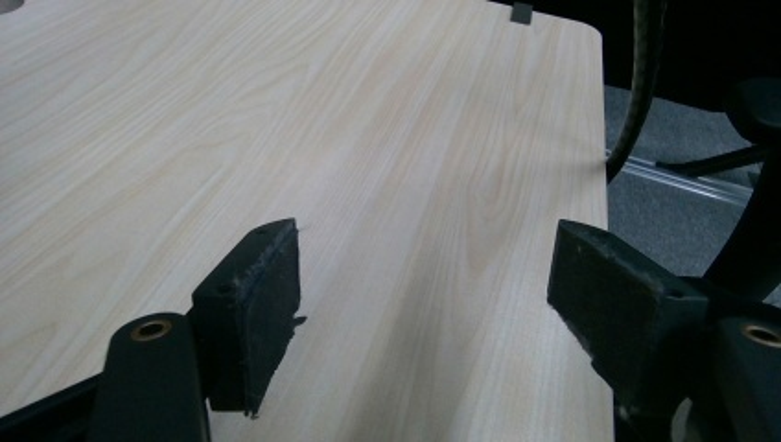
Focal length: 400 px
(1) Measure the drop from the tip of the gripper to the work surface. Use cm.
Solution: 8cm.
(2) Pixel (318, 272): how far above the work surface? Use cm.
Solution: 0cm.
